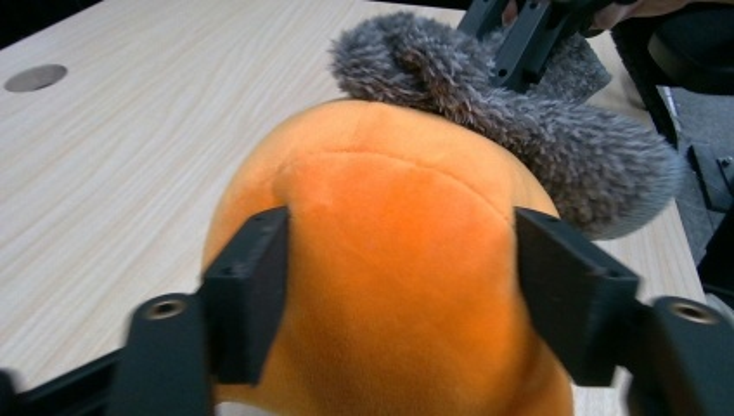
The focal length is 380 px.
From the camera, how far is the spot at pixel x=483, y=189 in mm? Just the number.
87

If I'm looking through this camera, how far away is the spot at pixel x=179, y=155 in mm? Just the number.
266

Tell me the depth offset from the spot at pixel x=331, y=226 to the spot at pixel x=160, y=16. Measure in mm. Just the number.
344

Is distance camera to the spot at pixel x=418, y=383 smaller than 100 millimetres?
Yep

